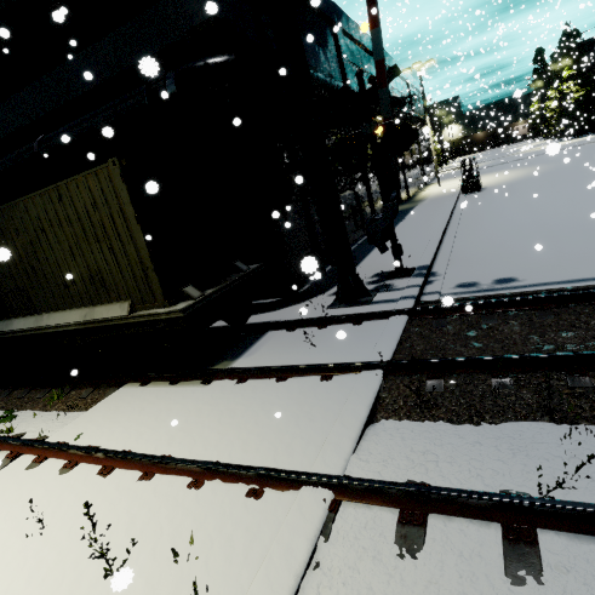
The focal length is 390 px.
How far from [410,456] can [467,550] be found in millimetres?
1109

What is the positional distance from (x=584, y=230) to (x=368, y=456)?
34.3 feet

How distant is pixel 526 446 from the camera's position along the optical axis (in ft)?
12.8

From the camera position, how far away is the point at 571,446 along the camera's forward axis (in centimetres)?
375

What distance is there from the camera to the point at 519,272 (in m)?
9.05

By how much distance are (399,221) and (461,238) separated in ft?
20.7

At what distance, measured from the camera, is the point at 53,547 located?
4.18m

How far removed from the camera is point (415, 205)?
81.0ft

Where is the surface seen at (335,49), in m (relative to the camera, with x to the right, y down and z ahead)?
(1.82, -12.06, 18.24)

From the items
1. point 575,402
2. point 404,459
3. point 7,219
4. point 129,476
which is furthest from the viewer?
point 7,219

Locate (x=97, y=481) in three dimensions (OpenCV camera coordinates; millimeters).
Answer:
(-2547, 2337, 5076)

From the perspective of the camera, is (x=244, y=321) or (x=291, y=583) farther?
(x=244, y=321)

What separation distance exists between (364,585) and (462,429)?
6.81 ft

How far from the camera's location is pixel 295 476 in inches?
157

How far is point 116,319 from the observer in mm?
7358

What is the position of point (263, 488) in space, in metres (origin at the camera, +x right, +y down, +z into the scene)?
(-0.35, 2.00, 4.16)

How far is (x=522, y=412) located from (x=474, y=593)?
2.27m

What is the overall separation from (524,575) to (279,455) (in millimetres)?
2567

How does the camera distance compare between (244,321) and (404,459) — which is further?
(244,321)

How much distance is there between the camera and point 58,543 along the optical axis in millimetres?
4211

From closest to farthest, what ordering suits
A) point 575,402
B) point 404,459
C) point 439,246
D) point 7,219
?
1. point 404,459
2. point 575,402
3. point 7,219
4. point 439,246

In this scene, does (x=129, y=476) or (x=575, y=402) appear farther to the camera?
(x=129, y=476)

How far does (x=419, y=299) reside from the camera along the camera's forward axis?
28.9 ft
